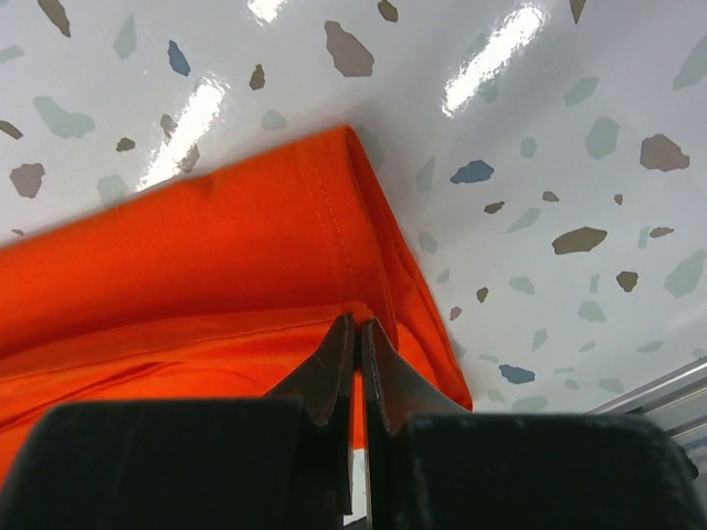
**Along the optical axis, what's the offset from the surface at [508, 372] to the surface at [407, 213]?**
Approximately -52 millimeters

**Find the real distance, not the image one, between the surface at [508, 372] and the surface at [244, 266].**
Approximately 147 millimeters

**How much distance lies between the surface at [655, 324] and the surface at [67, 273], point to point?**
Approximately 279 millimeters

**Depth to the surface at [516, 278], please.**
Approximately 195 millimeters

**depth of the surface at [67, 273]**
Approximately 201 millimeters

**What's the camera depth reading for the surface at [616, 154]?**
Approximately 158 millimeters

